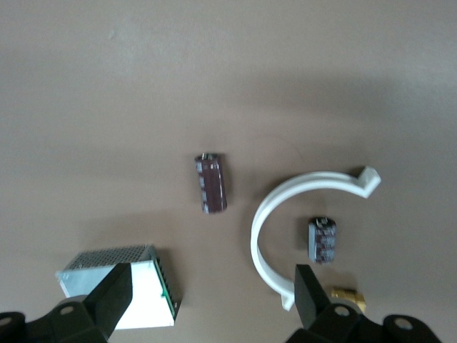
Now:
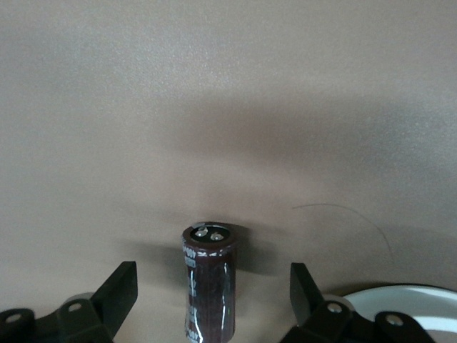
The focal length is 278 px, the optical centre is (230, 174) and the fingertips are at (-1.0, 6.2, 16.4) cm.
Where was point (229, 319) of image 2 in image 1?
[222, 198]
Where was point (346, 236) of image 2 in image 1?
[277, 152]
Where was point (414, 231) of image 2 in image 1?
[310, 144]
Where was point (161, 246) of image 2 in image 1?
[183, 173]
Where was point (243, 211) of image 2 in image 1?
[223, 145]
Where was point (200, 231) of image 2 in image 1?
[202, 157]
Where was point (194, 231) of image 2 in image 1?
[200, 157]
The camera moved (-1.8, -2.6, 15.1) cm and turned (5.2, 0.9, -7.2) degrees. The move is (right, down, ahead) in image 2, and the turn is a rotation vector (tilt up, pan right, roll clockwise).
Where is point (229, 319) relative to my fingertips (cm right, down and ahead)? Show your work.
Same point in image 1: (222, 198)
Lens distortion: small
With the camera's turn undone = (222, 198) rotated by (-5.2, -0.9, 7.2) degrees = (213, 222)
Shift in y = 222 - 319 = -97 px
Pixels from centre = 222 - 174 = 48 px
Depth = (focal length * move down - pixels from centre * move ahead) / shift = (278 * (-2.6) - 48 * 15.1) / (-97) = (-722.8 - 724.8) / (-97) = -1447.6 / (-97) = 14.9 cm
Right of the camera = (x - centre x) * depth / focal length = (229 - 230) * 14.9 / 278 = -0.1 cm
Down from the camera = (y - centre y) * depth / focal length = (319 - 174) * 14.9 / 278 = 7.8 cm
Offset = (right, down, depth) - fingertips = (-0.1, 7.8, 14.9) - (-1.0, 6.2, 16.4) = (0.9, 1.6, -1.5) cm
Is that point where the fingertips would close? maybe
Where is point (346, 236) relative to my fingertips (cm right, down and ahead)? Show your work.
Same point in image 1: (277, 152)
Lens distortion: small
With the camera's turn undone = (277, 152) rotated by (-5.2, -0.9, 7.2) degrees = (273, 183)
Shift in x = 273 - 346 = -73 px
Pixels from centre = 273 - 230 = 43 px
Depth = (focal length * move right - pixels from centre * move ahead) / shift = (278 * (-1.8) - 43 * 15.1) / (-73) = (-500.4 - 649.3) / (-73) = -1149.7 / (-73) = 15.7 cm
Right of the camera = (x - centre x) * depth / focal length = (346 - 230) * 15.7 / 278 = 6.6 cm
Down from the camera = (y - centre y) * depth / focal length = (236 - 174) * 15.7 / 278 = 3.5 cm
Offset = (right, down, depth) - fingertips = (6.6, 3.5, 15.7) - (-1.0, 6.2, 16.4) = (7.6, -2.7, -0.7) cm
Is that point where the fingertips would close? no
